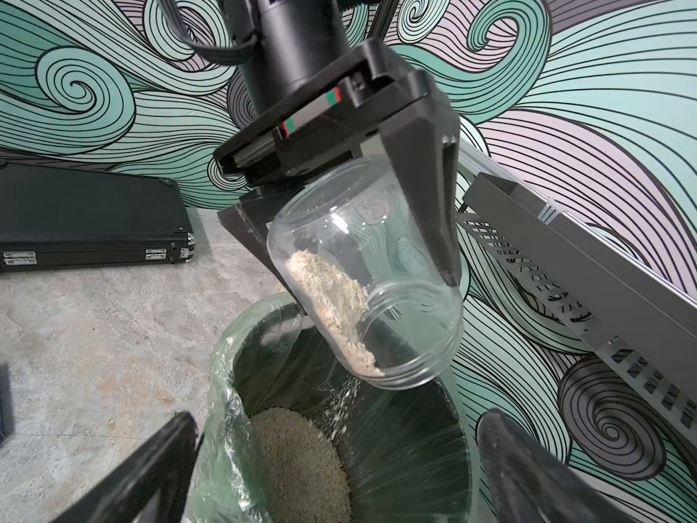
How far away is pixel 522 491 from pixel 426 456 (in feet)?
0.762

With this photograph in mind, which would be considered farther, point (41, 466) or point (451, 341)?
point (41, 466)

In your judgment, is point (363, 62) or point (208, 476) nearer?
point (363, 62)

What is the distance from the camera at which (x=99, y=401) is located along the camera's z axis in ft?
1.162

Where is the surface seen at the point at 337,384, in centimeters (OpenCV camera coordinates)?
(-1.4, 14.2, 36.4)

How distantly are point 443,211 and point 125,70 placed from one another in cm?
65.4

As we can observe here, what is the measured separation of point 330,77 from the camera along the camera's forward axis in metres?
0.115

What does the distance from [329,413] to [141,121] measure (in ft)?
2.033

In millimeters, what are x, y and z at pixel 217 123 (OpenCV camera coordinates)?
(-292, -285, 632)

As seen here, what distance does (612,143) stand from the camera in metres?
0.394

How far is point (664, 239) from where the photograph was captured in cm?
36.0

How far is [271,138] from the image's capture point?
0.458 ft

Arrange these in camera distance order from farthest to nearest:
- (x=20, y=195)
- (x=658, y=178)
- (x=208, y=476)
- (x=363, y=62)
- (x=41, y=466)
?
(x=20, y=195) > (x=658, y=178) > (x=41, y=466) > (x=208, y=476) > (x=363, y=62)

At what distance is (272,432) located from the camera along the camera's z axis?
1.252ft

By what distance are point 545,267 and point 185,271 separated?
22.47 inches

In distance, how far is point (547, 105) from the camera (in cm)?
44.9

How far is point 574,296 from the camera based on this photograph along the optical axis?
0.294 meters

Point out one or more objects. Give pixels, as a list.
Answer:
- open clear jar (364, 280)
